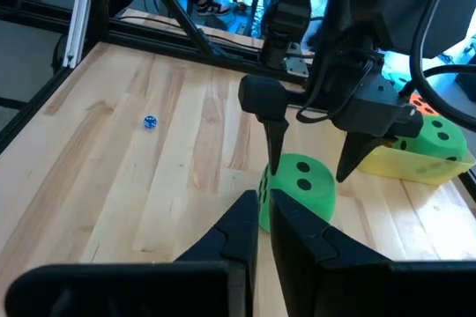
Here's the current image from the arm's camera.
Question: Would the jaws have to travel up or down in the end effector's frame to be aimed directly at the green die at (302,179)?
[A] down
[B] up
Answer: [A] down

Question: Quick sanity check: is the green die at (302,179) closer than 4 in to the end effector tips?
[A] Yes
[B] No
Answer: [B] No

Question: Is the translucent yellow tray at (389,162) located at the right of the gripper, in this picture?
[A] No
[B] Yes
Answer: [B] Yes

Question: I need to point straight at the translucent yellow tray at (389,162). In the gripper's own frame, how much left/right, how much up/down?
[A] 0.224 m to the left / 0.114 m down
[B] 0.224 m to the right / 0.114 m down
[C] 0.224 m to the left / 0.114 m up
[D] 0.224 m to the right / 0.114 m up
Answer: [B] 0.224 m to the right / 0.114 m down

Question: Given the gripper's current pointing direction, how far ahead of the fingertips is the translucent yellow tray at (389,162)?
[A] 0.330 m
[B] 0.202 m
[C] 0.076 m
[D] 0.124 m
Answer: [A] 0.330 m

